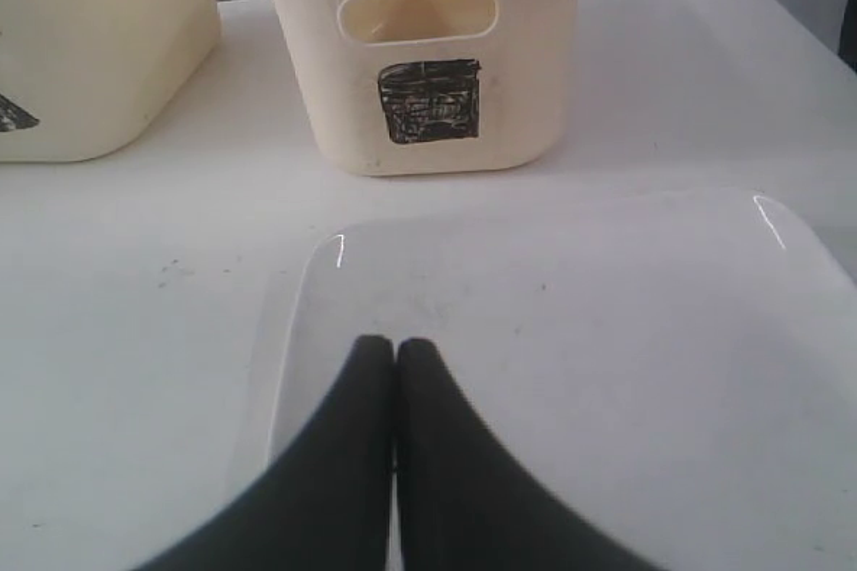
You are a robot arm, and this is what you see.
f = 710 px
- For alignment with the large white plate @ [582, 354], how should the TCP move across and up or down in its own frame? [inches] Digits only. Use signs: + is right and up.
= (3.5, -4.3)
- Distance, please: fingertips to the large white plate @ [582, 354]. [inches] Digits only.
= 8.8
